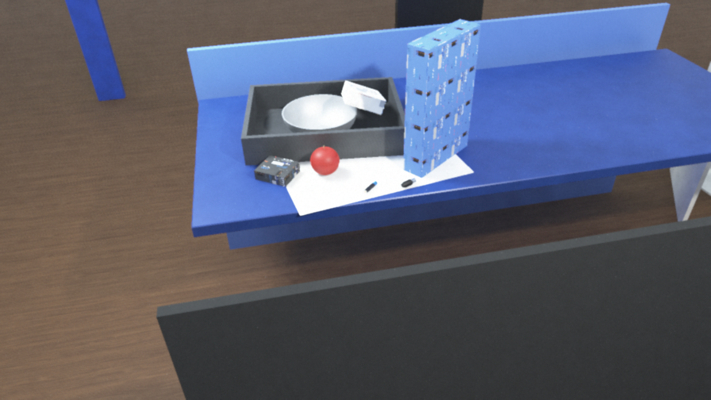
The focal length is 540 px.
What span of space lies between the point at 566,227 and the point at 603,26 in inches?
29.38

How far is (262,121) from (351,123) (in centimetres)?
28.3

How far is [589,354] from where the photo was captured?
1.06 m

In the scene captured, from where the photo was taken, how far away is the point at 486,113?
59.26 inches

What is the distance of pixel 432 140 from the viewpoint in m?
1.23

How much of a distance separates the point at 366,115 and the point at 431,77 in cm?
41.0

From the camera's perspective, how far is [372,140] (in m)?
1.31

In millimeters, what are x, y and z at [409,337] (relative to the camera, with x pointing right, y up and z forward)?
(90, -232, 912)

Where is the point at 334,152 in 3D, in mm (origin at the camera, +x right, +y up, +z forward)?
(-49, 109, 1252)

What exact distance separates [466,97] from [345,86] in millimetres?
352

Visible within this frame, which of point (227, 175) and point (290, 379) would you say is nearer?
point (290, 379)

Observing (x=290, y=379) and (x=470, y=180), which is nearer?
(x=290, y=379)

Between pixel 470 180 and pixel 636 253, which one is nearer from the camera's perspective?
pixel 636 253

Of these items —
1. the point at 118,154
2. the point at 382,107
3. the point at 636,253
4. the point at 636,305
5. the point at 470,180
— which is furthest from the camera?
the point at 118,154

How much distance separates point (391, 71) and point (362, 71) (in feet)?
0.32

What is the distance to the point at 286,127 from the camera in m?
1.46

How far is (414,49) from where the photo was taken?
1.10m

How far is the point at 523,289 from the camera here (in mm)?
899

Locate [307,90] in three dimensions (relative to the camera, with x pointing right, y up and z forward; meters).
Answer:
(-0.135, 0.307, 1.527)

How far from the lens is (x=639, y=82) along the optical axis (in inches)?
64.60

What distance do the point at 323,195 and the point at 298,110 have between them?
343mm

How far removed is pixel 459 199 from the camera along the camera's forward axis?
2.14 meters

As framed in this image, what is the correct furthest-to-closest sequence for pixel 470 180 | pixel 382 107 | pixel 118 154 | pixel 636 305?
pixel 118 154, pixel 382 107, pixel 470 180, pixel 636 305
